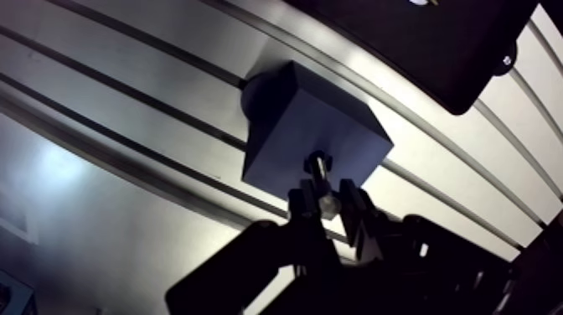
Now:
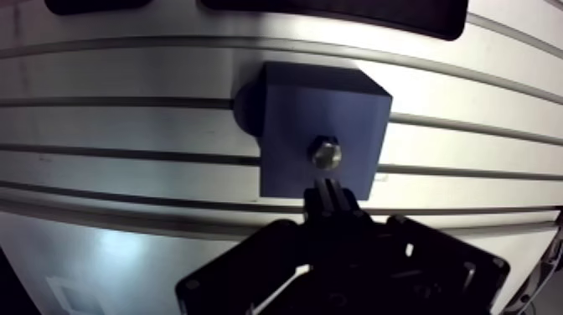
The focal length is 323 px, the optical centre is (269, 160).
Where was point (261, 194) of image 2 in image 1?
[242, 180]
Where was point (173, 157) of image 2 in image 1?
[162, 107]
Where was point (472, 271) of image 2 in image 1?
on the gripper
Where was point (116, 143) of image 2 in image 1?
[113, 72]
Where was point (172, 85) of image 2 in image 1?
[195, 41]
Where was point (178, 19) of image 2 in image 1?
out of view
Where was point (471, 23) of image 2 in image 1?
[475, 107]
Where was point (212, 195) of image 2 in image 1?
[182, 157]
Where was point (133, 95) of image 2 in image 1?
[153, 35]
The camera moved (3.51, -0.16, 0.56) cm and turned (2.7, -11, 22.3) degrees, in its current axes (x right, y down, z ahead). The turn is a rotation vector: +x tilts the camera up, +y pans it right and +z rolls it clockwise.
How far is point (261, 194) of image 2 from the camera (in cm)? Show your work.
In image 1: (242, 180)
Lens distortion: small
With the camera's turn undone = (242, 180) rotated by (-2.7, 11, -22.3) degrees = (315, 192)
Disparity in x = 315 − 261 = 54 px
Pixels from centre = 315 − 269 = 46 px
Depth = (focal length × move right − pixels from centre × move ahead) ÷ disparity = (323 × 3.51 − 46 × 0.56) ÷ 54 = (1133.73 − 25.76) ÷ 54 = 1107.97 ÷ 54 = 20.5 cm
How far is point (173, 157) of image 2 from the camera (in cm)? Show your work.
In image 1: (162, 107)
Lens distortion: too large to triangulate
Depth by eye ≈ 27.4 cm
